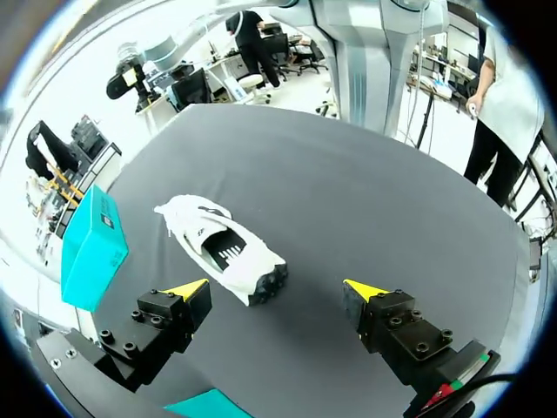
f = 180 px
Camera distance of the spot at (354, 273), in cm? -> Roughly 25.3 cm.
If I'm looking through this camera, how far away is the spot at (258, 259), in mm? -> Roughly 225 mm.
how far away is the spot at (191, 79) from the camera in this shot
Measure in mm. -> Roughly 1501 mm.
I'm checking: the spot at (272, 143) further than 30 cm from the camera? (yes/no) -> Yes.
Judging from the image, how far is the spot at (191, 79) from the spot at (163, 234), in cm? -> Roughly 203.9 cm.
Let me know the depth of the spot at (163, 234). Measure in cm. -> Roughly 38.1 cm.
